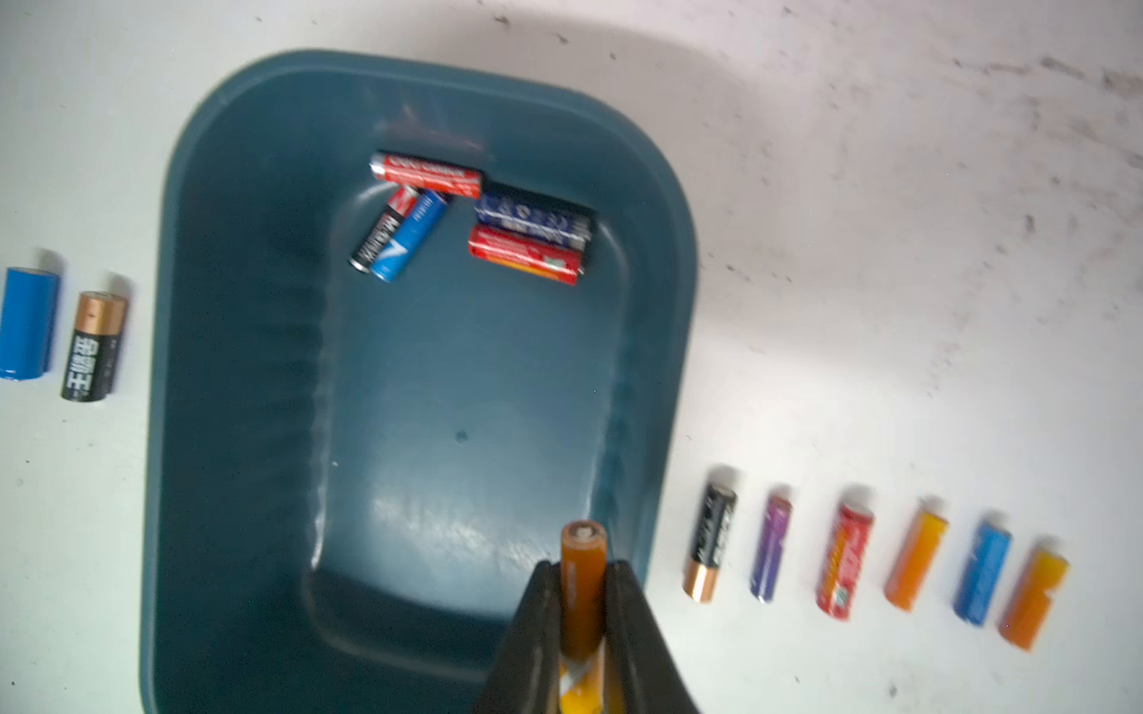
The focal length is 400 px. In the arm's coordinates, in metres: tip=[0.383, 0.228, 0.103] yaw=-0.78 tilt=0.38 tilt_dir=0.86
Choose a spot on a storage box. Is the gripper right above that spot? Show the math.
Storage box: at (434, 402)
Spot straight below the gripper: (574, 584)
Gap right in the image ≈ -0.066 m
Gap up in the image ≈ 0.023 m
Image right, in the arm's axes = (cos(yaw), sin(yaw)) = (cos(-0.78), sin(-0.78)) = (0.711, -0.703)
Image up, in the arm's axes = (-sin(yaw), cos(yaw)) = (0.703, 0.711)
Move = gap right · image right + gap up · image up = -0.066 · (0.711, -0.703) + 0.023 · (0.703, 0.711) = (-0.031, 0.063) m
Goal = tip + move = (0.383, 0.228) + (-0.031, 0.063) = (0.352, 0.291) m
Distance to move = √((-0.031)² + 0.063²) = 0.070 m
Lined up (within 0.02 m)? 0.070 ≥ 0.02, so no
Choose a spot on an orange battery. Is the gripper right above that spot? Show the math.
Orange battery: at (581, 594)
Spot straight below the gripper: (574, 584)
Gap right in the image ≈ 0.002 m
Gap up in the image ≈ 0.005 m (as if seen from straight overhead; perspective puts the point's pixel below the landing spot)
Image right, in the arm's axes = (cos(yaw), sin(yaw)) = (cos(-0.78), sin(-0.78)) = (0.711, -0.703)
Image up, in the arm's axes = (-sin(yaw), cos(yaw)) = (0.703, 0.711)
Move = gap right · image right + gap up · image up = 0.002 · (0.711, -0.703) + 0.005 · (0.703, 0.711) = (0.005, 0.002) m
Goal = tip + move = (0.383, 0.228) + (0.005, 0.002) = (0.388, 0.230) m
Distance to move = √(0.005² + 0.002²) = 0.005 m
Lined up (within 0.02 m)? 0.005 < 0.02, so yes
